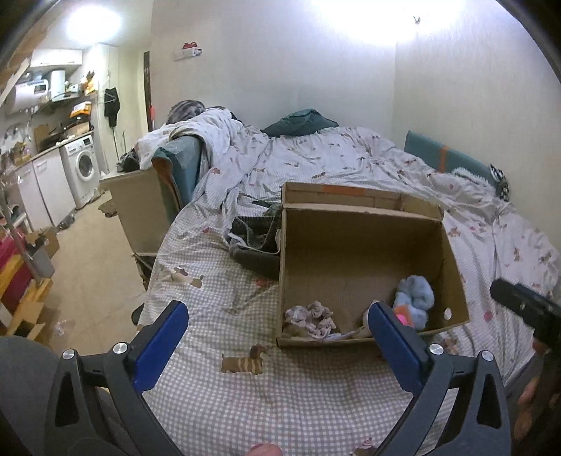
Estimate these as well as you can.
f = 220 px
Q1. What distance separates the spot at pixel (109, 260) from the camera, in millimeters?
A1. Its depth is about 1121 millimeters.

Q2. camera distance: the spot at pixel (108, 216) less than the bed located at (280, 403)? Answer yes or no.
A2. No.

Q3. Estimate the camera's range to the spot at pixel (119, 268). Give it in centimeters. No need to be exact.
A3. It's roughly 106 centimeters from the lens.

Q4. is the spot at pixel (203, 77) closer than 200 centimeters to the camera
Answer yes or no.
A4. Yes.

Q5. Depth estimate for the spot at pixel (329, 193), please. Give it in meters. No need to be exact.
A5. It's 0.48 meters away.

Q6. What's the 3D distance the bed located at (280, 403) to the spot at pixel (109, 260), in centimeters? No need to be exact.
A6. Around 146 centimeters, point to point.

